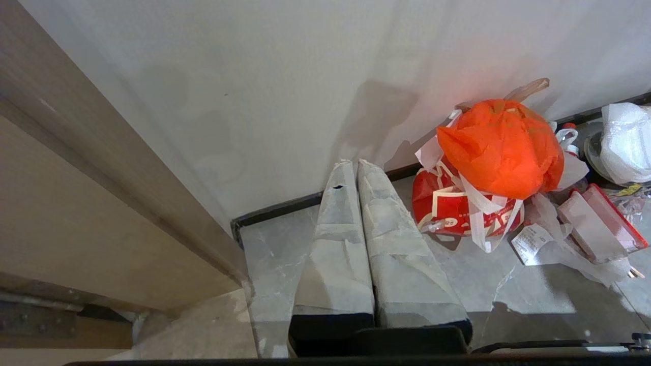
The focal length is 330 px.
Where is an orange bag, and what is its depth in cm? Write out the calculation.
Position in the image: (500, 146)
Edge pixels: (475, 104), (531, 194)
Apparent size = √((531 − 475)² + (194 − 104)²) = 106 px
Physical size ≈ 19.7 cm
Distance = focal length × physical size / apparent size = 330 × 19.7 / 106 = 61.3 cm
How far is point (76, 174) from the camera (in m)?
0.292
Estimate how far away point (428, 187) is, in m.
0.745
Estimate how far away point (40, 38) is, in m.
0.258
